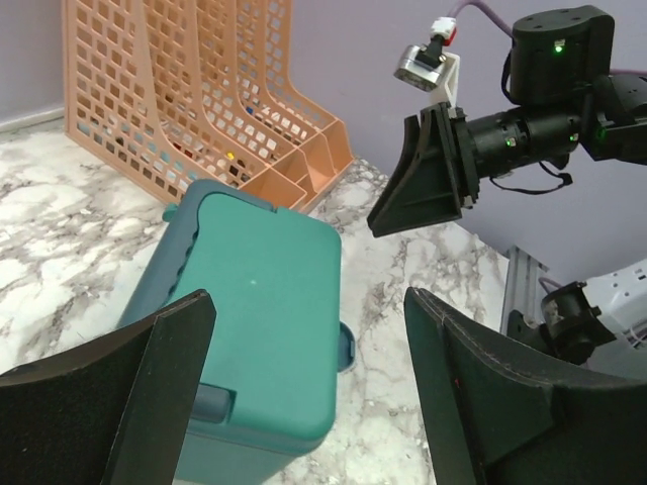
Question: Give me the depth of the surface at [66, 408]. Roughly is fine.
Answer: Maybe 6 centimeters.

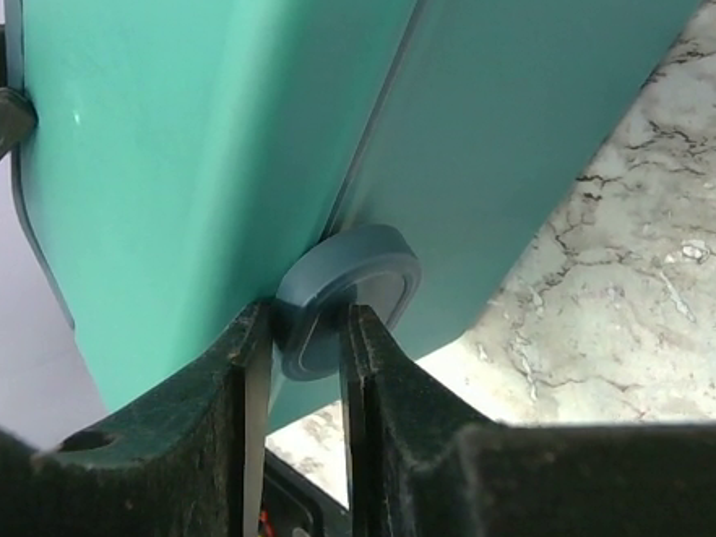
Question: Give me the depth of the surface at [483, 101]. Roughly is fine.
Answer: Maybe 15 centimeters.

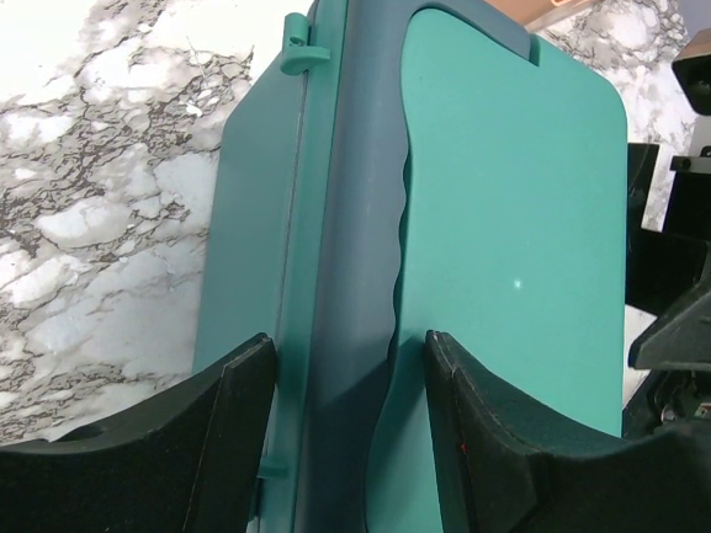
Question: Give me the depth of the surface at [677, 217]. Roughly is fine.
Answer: Maybe 28 centimeters.

